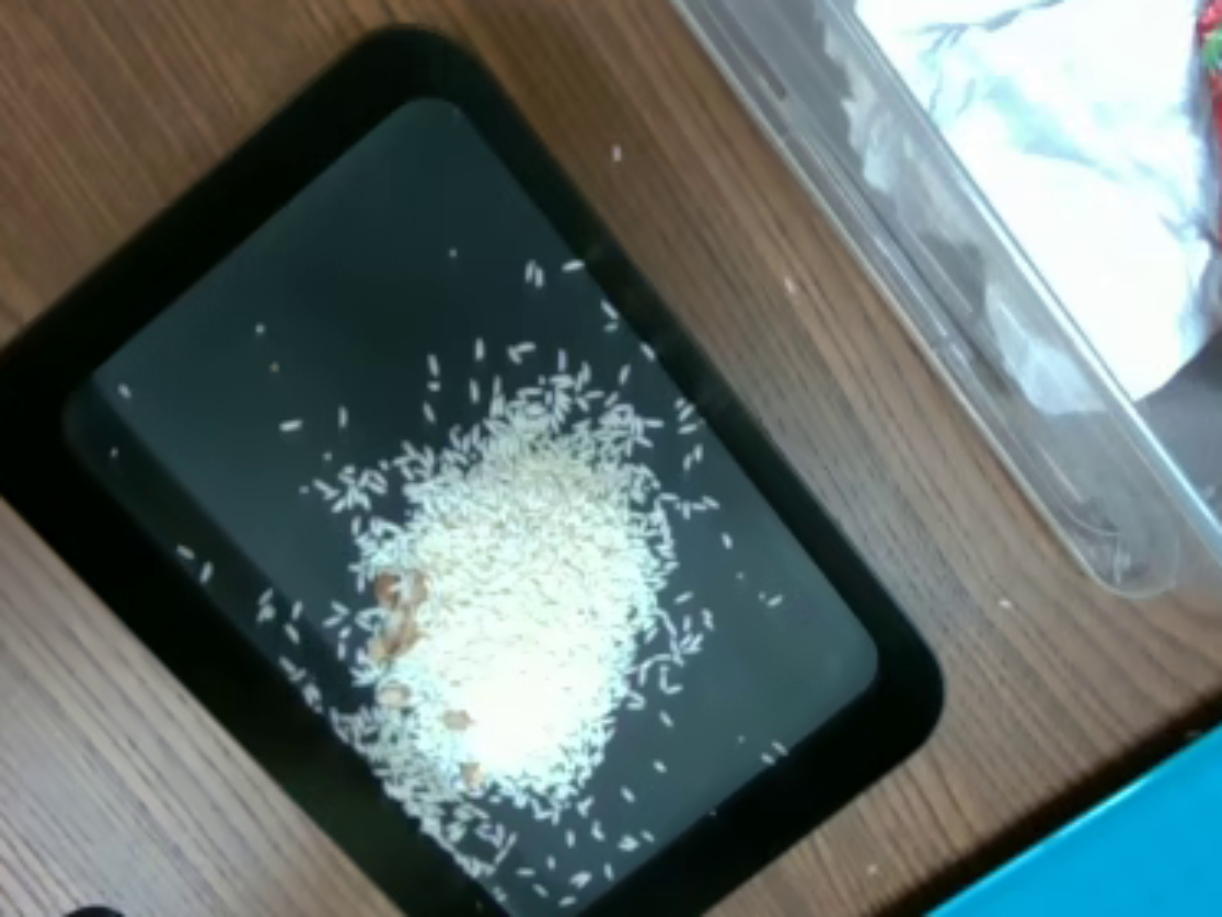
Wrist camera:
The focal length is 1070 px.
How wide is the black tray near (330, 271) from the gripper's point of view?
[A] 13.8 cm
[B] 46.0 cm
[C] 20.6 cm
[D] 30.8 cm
C
